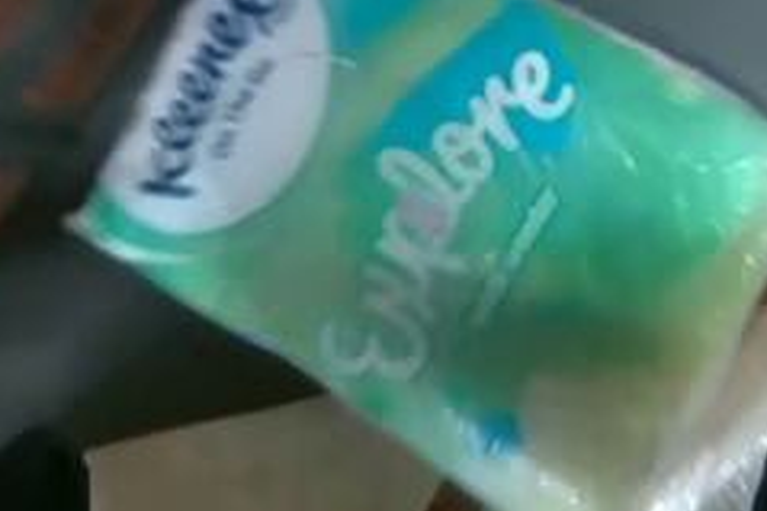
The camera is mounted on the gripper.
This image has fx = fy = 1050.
Q: Camera distance of the white printed label @ (206, 159) (millimetres)?
A: 130mm.
Q: Can you estimate how wide the green Kleenex pack actually is (millimetres)?
A: 52mm.
Q: Need the green Kleenex pack's length. Use millimetres.
A: 76mm.
Q: how far is the green Kleenex pack @ (457, 197) from the white printed label @ (206, 159) in real life
Use millimetres.
A: 32mm.
